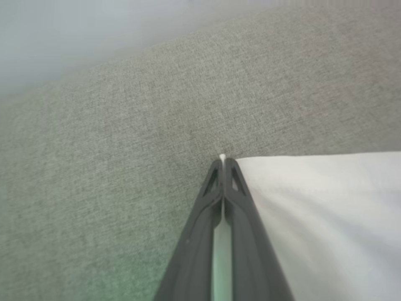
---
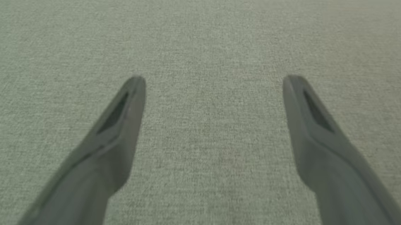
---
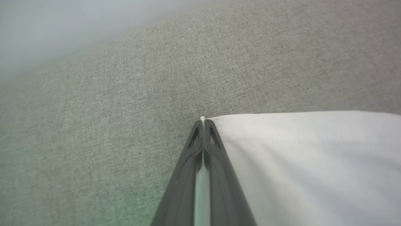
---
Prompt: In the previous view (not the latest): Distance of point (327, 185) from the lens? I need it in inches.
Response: Roughly 3 inches.

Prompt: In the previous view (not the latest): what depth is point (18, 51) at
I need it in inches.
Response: It's about 11 inches away.

